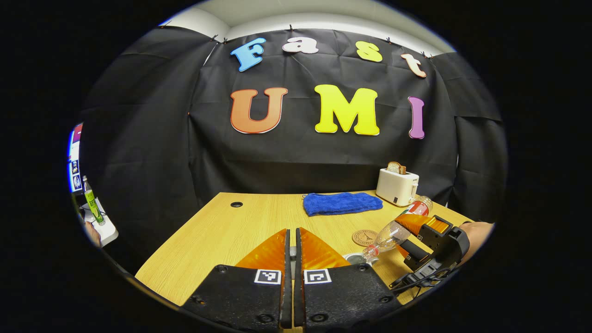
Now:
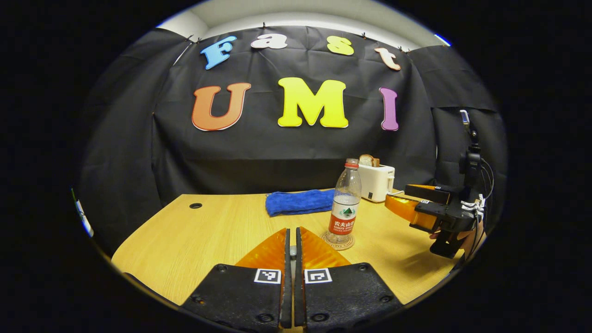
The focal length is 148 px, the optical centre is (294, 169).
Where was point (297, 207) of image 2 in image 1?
[332, 208]
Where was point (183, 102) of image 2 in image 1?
[220, 104]
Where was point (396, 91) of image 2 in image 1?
[423, 100]
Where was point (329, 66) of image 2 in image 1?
[360, 73]
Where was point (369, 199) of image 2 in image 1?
[394, 203]
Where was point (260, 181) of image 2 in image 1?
[299, 183]
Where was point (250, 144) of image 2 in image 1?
[290, 148]
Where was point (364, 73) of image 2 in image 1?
[393, 81]
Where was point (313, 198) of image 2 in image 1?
[346, 200]
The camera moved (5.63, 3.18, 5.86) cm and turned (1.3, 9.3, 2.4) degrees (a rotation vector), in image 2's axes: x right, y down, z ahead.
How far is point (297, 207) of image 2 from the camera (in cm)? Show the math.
Match in image 1: (332, 208)
Lens distortion: too large to triangulate
Estimated depth ≈ 48.0 cm
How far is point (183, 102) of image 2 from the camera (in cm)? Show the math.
Match in image 1: (220, 104)
Lens distortion: too large to triangulate
Estimated depth ≈ 53.2 cm
